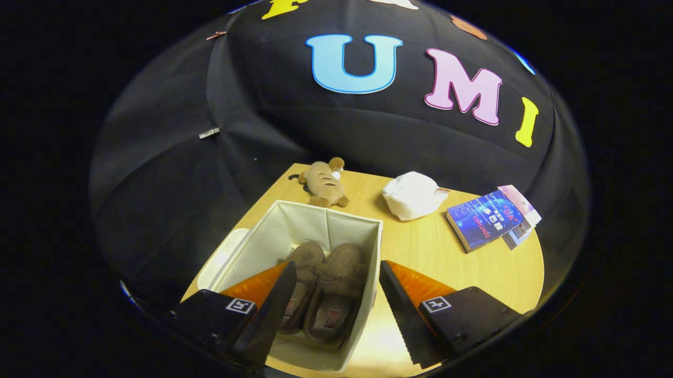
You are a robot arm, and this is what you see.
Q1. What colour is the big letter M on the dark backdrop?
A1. Pink

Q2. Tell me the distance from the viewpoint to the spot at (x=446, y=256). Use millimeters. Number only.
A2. 353

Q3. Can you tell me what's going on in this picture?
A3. A two-fingered gripper is held over an open box with a pair of brown shoes in it, on a wooden table with a few other items, in front of a black backdrop with colourful letters.

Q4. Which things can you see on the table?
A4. Open box with shoes, tan plush toy, white cloth-like item, blue book or box

